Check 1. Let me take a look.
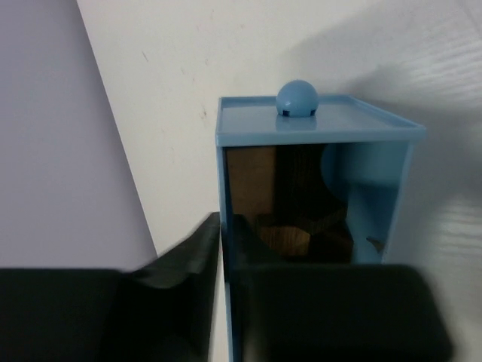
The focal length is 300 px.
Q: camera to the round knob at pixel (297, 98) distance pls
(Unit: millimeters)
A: Approximately 128 millimetres.
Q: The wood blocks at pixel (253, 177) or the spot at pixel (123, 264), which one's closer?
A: Closer: the wood blocks at pixel (253, 177)
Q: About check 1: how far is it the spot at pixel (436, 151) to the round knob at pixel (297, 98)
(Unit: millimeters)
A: approx 74 millimetres
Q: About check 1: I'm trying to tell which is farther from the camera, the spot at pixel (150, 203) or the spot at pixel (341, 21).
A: The spot at pixel (150, 203) is further away.
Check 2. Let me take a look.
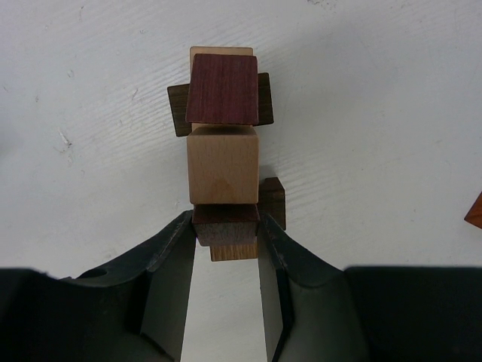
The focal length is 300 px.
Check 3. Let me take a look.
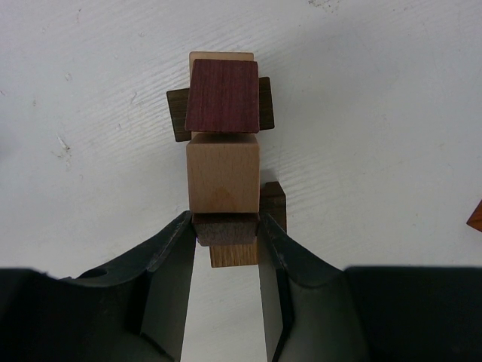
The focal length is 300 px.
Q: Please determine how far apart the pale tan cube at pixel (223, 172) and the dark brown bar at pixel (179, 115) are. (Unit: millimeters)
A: Roughly 68 millimetres.
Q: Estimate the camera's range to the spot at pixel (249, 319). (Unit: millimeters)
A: 252 millimetres from the camera.
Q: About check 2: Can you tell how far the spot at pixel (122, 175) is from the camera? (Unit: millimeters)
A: 215 millimetres or so.
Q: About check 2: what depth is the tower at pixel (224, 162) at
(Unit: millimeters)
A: 120 millimetres from the camera.
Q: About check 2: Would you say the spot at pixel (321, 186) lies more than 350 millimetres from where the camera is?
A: No
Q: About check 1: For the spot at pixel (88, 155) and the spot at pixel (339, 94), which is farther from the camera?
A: Farther: the spot at pixel (88, 155)
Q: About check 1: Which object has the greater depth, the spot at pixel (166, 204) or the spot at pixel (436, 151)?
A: Farther: the spot at pixel (166, 204)
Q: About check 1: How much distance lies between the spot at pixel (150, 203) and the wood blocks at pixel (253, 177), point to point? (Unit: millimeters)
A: I get 362 millimetres.
